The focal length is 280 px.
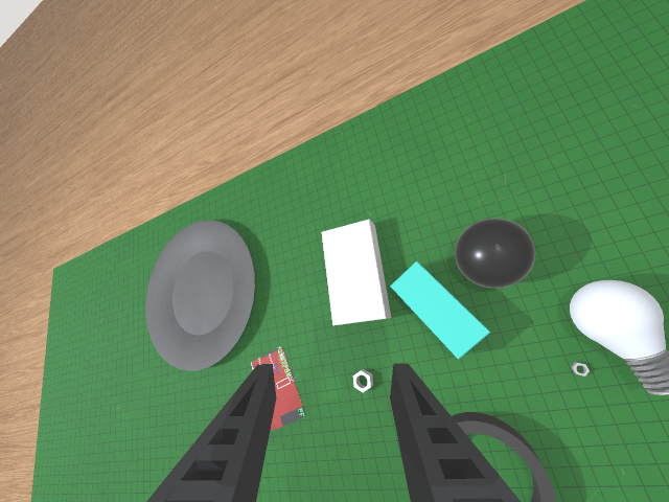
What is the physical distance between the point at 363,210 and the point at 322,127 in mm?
1043

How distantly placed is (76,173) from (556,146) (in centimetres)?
290.6

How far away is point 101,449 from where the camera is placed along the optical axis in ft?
1.487

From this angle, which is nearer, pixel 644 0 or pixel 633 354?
pixel 633 354

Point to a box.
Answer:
(439, 310)

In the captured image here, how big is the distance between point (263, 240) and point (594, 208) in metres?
0.375

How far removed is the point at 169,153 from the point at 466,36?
65.03 inches

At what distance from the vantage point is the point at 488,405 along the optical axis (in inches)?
10.16

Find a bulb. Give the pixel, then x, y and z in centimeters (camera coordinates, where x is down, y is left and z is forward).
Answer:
[625,328], at (5.5, -20.6, 19.5)

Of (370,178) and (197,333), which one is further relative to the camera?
(197,333)

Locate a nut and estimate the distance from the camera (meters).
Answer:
[359, 384], 0.304 meters

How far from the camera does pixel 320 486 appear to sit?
11.98 inches

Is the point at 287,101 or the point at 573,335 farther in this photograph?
the point at 287,101

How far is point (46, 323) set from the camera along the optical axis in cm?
186.7

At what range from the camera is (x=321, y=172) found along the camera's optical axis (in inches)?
15.17

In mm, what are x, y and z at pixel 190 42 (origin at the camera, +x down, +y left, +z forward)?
(-1384, 954, 1828)

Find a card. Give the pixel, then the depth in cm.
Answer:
(284, 387), 34.3 cm

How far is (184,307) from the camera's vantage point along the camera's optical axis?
435 millimetres

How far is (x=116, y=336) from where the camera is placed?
494 millimetres

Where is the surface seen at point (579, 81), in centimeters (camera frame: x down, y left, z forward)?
(-17.3, -24.9, 28.0)

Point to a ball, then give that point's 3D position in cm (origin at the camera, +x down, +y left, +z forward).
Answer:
[494,253], at (0.2, -13.1, 22.5)

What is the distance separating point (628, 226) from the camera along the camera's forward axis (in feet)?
0.797
